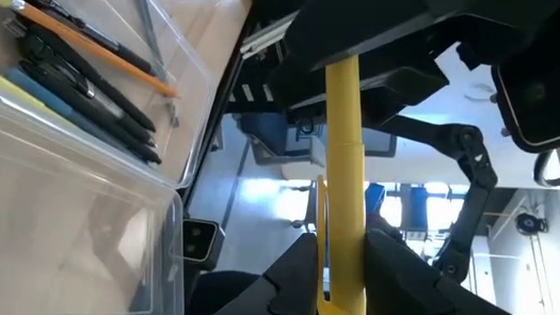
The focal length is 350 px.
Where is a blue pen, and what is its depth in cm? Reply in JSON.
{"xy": [15, 75], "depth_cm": 21.0}
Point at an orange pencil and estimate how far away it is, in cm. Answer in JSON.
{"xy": [29, 10], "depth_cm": 20.2}
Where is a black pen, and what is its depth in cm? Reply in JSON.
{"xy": [60, 89], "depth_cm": 23.4}
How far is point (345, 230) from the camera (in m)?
0.10
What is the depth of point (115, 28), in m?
0.30
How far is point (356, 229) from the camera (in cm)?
9.7
